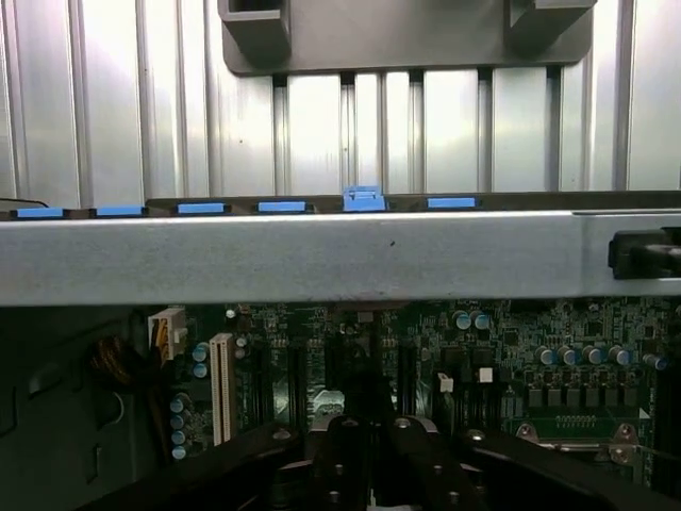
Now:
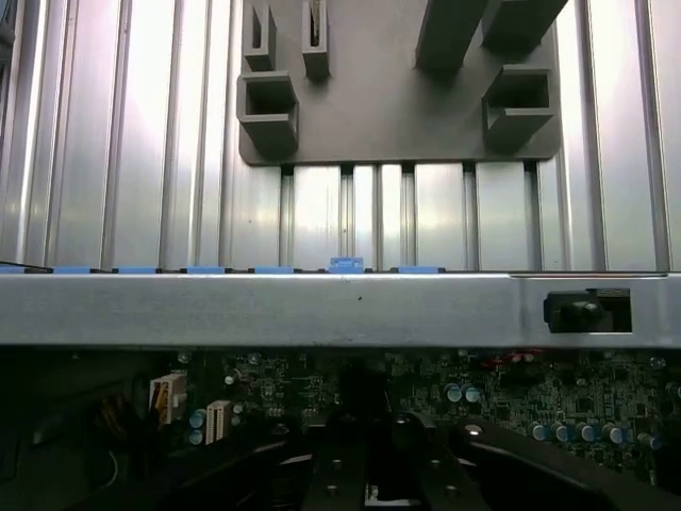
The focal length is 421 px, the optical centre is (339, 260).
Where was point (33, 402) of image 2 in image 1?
[24, 351]
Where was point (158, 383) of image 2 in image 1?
[156, 320]
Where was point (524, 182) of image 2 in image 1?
[545, 91]
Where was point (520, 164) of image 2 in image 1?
[543, 70]
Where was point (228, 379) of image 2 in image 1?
[229, 313]
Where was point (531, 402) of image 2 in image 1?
[540, 327]
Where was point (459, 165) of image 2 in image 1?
[473, 71]
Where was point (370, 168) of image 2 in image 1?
[374, 76]
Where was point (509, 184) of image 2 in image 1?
[528, 93]
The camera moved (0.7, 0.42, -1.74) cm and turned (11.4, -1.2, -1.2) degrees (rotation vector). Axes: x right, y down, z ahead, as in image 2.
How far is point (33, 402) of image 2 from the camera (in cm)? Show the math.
In image 1: (24, 351)
Lens distortion: small
Corrected for the turn = (24, 351) rotated by (-11.4, 1.2, 1.2) degrees = (15, 435)
Parallax in y = 435 - 402 = 33 px
Pixels from centre = 435 - 260 = 175 px
Depth = (focal length · move down - pixels from centre · move ahead) / parallax = (421 · 0.42 - 175 · (-1.74)) / 33 = (176.82 - (-304.5)) / 33 = 481.32 / 33 = 14.6 cm
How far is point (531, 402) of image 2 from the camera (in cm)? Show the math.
In image 1: (540, 327)
Lens distortion: small
Corrected for the turn = (540, 327) rotated by (-11.4, 1.2, 1.2) degrees = (560, 423)
Parallax in x = 560 - 531 = 29 px
Pixels from centre = 560 - 339 = 221 px
Depth = (focal length · move right - pixels from centre · move ahead) / parallax = (421 · 0.7 - 221 · (-1.74)) / 29 = (294.7 - (-384.54)) / 29 = 679.24 / 29 = 23.4 cm
